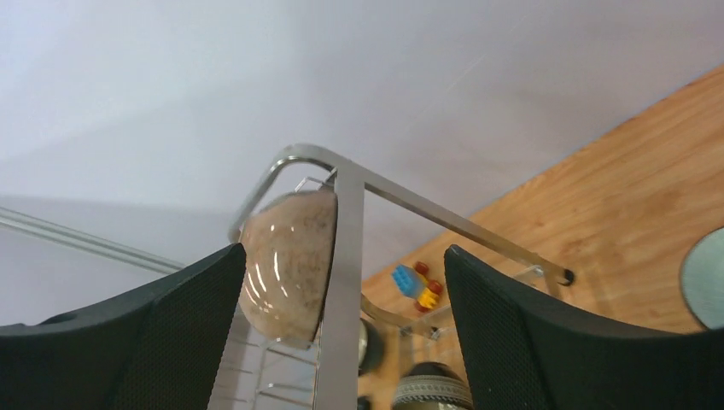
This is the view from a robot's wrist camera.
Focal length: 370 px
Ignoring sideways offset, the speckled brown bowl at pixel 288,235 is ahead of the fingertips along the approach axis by 7cm.
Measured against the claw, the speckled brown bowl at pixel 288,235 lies left.
